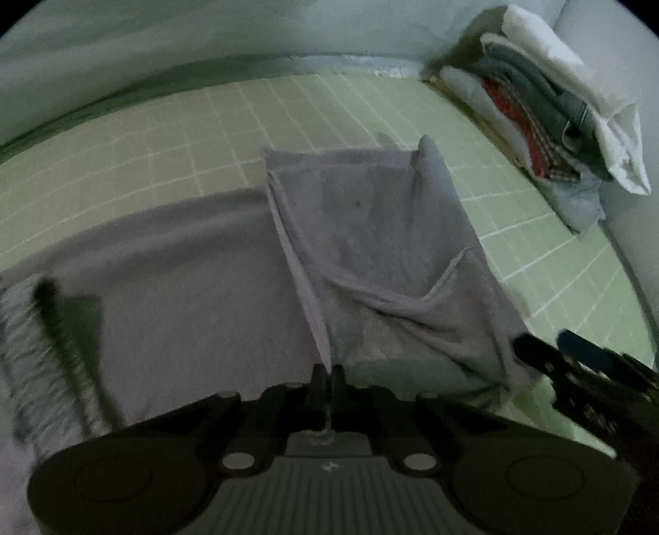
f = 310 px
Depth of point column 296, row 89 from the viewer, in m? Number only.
0.30
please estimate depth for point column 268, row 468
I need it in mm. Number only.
57
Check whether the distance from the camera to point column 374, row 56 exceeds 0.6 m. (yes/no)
No
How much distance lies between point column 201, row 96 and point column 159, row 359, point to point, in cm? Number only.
28
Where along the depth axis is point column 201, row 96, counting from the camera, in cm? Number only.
26
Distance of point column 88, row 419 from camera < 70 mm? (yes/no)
No
